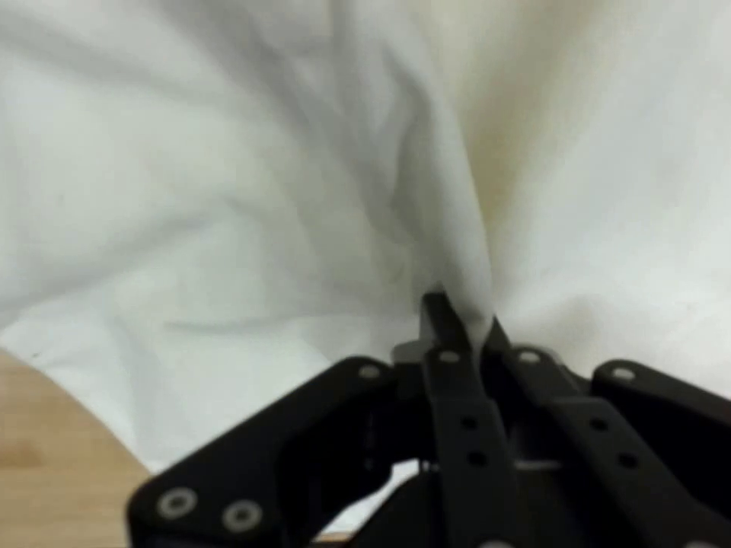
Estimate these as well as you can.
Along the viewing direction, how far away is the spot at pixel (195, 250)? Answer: 22.4 centimetres
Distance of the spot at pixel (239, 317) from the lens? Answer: 23.8 centimetres
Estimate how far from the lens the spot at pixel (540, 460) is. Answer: 10.5 centimetres
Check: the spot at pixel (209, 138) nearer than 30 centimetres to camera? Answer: yes
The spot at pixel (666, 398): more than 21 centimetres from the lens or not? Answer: no
